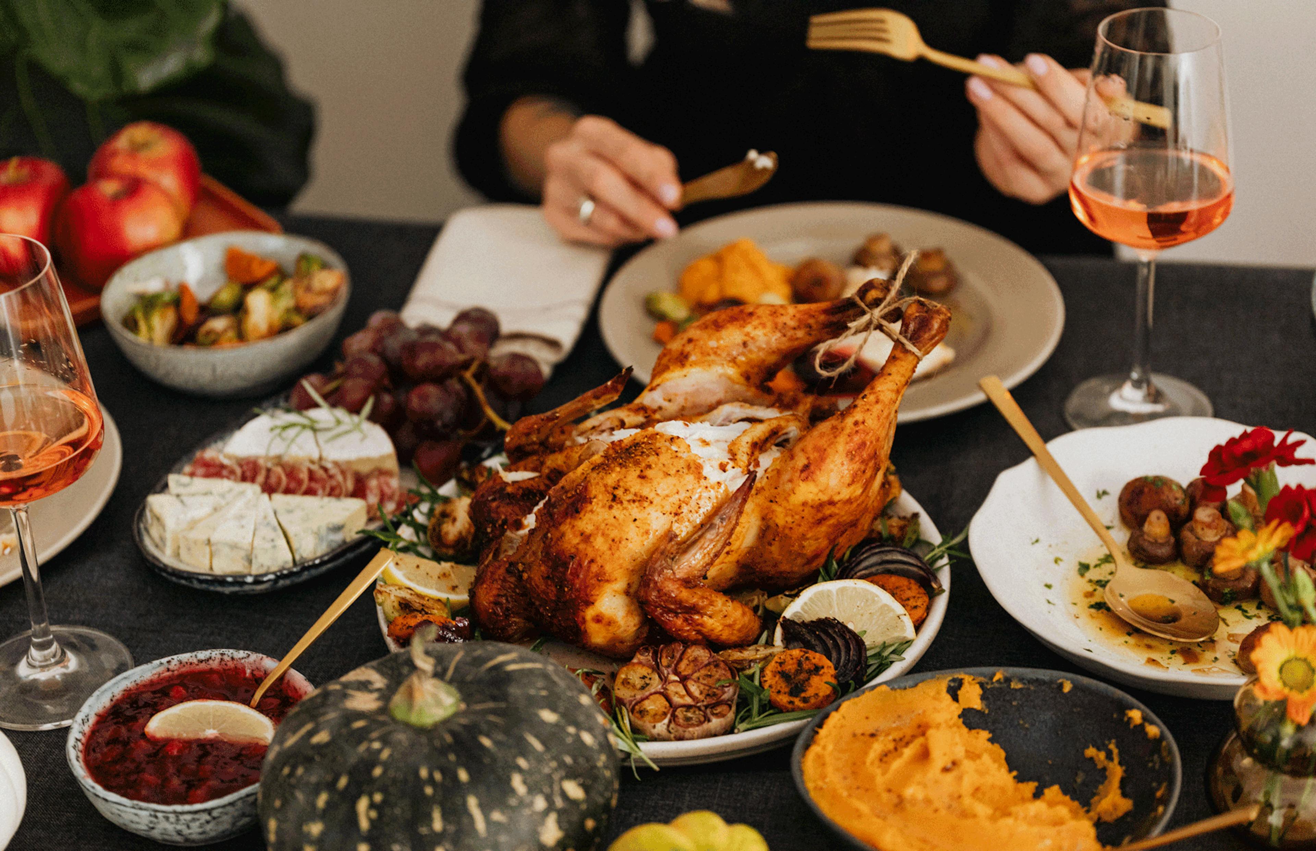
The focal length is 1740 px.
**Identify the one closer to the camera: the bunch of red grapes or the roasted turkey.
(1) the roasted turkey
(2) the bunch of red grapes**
1

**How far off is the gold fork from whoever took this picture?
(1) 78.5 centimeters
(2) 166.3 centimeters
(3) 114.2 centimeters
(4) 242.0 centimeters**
3

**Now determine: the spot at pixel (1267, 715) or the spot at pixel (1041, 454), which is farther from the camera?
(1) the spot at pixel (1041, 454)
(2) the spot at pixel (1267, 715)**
1

